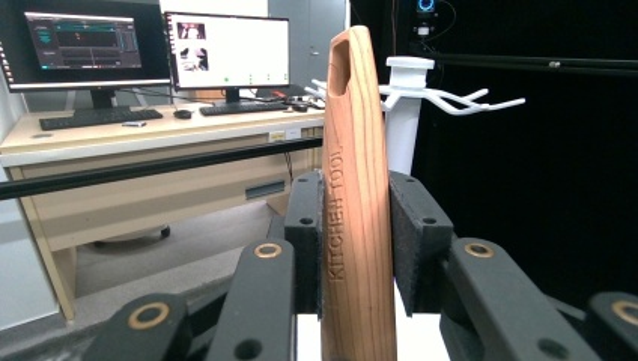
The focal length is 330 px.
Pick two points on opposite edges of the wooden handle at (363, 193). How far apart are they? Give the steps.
Physical size ≈ 1.8 cm
Opposite edges: (325, 193), (387, 193)
Size in pixels = 387 − 325 = 62 px
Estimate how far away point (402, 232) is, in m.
0.085
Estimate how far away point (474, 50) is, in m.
1.192
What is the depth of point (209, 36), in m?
1.642
